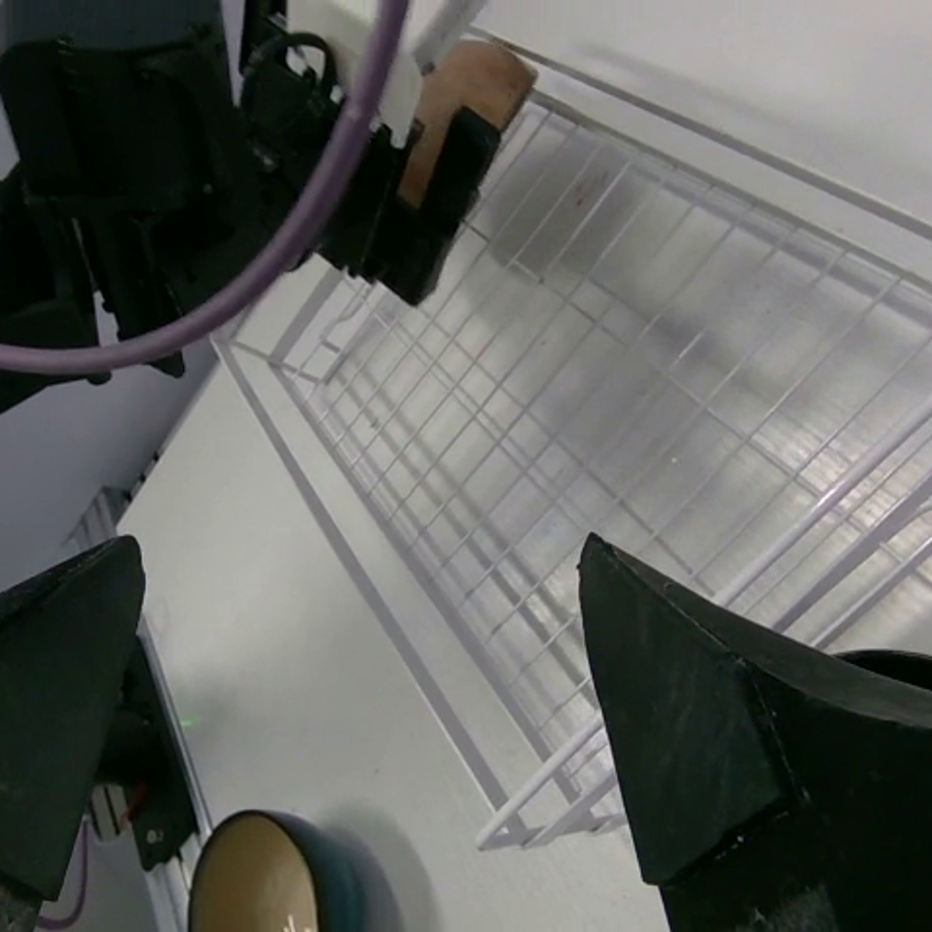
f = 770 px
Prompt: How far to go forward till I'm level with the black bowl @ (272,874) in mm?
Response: Approximately 28 mm.

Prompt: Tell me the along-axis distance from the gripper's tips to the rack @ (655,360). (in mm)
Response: Still 236 mm.

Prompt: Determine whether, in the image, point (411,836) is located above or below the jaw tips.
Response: In the image, point (411,836) is below the jaw tips.

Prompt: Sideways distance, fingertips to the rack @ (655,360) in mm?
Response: Best guess: 154 mm right.

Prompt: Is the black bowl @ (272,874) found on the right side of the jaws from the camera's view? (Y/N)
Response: N

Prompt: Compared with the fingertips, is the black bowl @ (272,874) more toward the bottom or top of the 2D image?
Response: The black bowl @ (272,874) is closer to the bottom edge than the fingertips.

